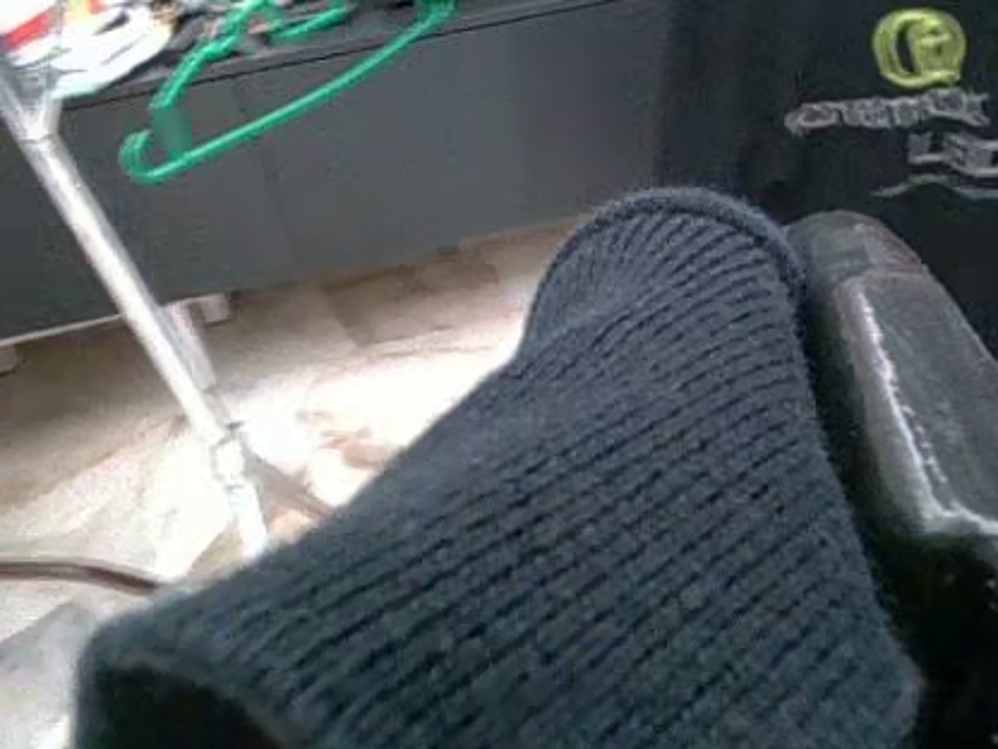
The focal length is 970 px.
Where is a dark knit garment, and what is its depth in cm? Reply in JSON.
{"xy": [605, 572], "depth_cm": 6.8}
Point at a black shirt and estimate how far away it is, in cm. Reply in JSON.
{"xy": [884, 56], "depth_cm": 80.7}
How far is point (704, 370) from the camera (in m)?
0.066
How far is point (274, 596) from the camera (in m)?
0.069
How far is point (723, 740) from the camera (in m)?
0.069
